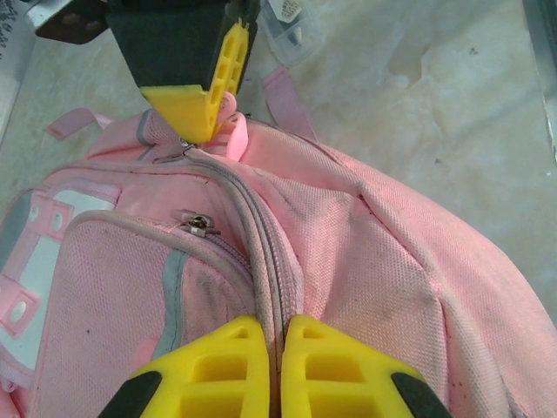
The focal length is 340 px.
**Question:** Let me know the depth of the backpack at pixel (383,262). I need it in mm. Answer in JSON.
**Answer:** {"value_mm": 115}

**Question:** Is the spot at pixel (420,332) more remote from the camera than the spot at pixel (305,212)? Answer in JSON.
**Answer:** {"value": false}

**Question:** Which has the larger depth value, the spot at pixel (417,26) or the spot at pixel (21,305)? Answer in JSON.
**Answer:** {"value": "spot at pixel (417,26)"}

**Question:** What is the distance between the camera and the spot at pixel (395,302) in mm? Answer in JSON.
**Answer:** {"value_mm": 108}

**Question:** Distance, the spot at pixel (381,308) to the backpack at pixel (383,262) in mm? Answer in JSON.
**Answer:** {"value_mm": 15}

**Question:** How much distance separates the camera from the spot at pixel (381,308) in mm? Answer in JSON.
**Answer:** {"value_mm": 110}

